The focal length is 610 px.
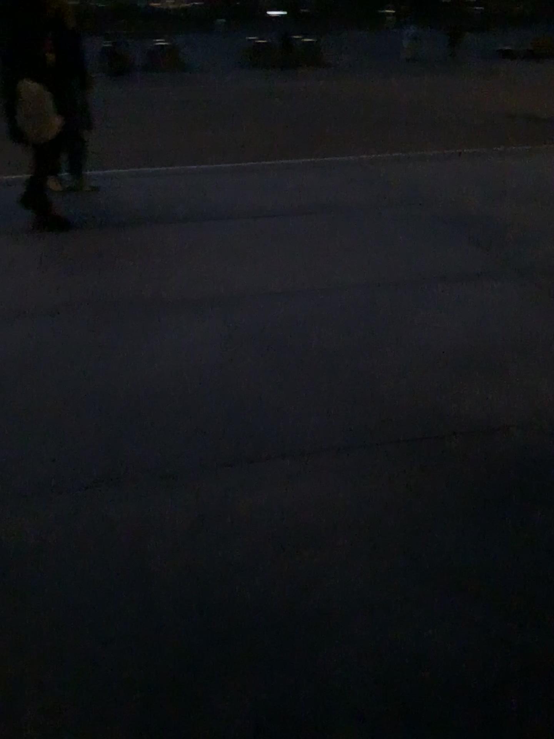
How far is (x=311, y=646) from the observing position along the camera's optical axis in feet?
4.98

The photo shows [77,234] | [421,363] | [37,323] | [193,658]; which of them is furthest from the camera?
[77,234]

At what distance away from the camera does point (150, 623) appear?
62.2 inches

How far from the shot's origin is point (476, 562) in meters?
1.74

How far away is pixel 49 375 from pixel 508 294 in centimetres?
238

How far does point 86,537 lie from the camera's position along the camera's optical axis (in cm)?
184

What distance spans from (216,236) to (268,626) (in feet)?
10.1

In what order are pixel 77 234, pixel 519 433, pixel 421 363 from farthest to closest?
pixel 77 234 → pixel 421 363 → pixel 519 433

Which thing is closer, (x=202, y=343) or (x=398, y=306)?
(x=202, y=343)

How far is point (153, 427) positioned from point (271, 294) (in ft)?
4.25

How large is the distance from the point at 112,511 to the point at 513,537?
1.22m

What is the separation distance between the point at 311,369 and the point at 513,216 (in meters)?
2.64

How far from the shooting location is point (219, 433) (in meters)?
2.28

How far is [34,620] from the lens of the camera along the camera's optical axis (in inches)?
62.6

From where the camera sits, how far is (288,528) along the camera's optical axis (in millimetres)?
1863

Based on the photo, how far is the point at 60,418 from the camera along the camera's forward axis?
2.36m

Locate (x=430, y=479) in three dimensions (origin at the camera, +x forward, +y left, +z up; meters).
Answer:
(2.06, -0.52, -0.39)

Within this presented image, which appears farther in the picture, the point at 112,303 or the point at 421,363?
the point at 112,303

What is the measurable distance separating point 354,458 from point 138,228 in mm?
2875

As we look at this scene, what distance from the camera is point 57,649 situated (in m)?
1.52

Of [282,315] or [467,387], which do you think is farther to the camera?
[282,315]

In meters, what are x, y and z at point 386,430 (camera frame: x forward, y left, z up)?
(2.29, -0.41, -0.26)

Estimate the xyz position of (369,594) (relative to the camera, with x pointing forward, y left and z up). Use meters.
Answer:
(1.65, -0.25, -0.63)
